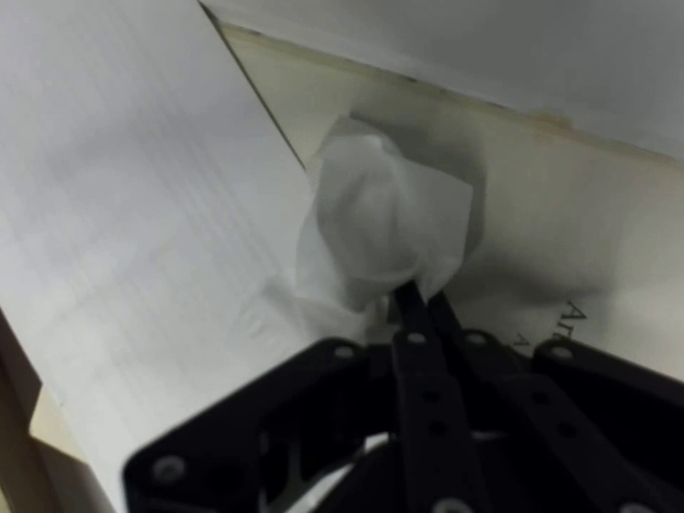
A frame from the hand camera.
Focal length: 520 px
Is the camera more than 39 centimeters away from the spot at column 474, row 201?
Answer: no
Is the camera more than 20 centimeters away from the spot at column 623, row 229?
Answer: no
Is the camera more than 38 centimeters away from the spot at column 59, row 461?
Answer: no
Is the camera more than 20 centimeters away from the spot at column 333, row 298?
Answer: no
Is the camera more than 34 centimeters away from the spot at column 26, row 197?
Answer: no
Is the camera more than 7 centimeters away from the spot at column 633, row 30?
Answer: yes
